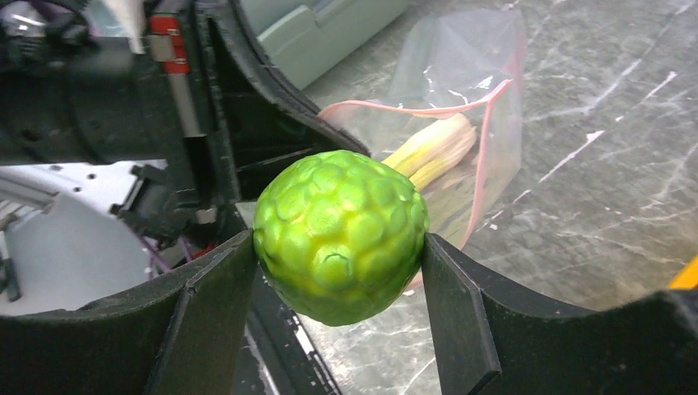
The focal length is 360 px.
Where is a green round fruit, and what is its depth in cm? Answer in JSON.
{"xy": [340, 226], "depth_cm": 11.9}
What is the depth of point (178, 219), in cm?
40.9
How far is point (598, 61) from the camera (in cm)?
45.7
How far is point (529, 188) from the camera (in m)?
0.424
